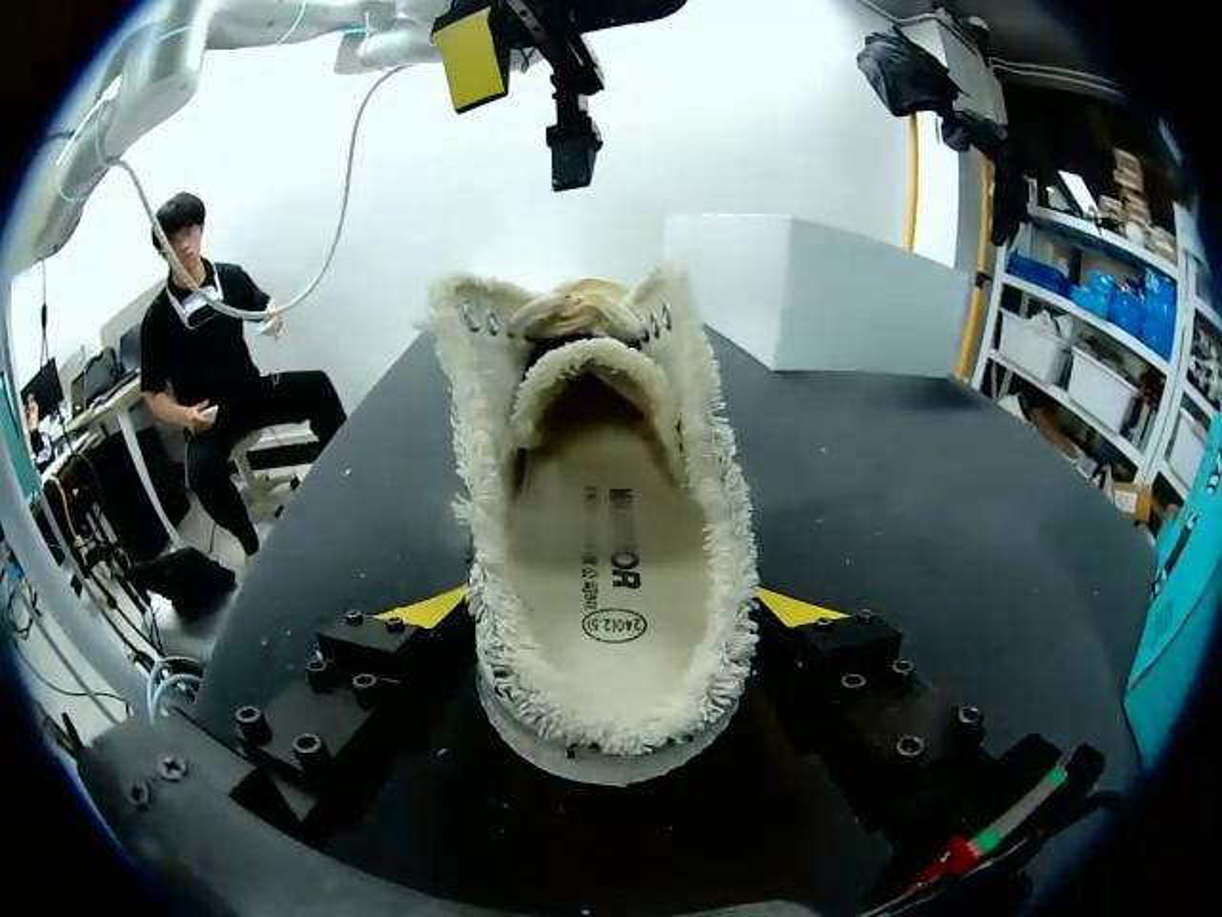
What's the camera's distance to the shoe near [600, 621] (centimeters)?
10 cm, roughly.
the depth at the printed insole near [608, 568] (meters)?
0.12 m from the camera.
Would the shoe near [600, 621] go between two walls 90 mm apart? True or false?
True
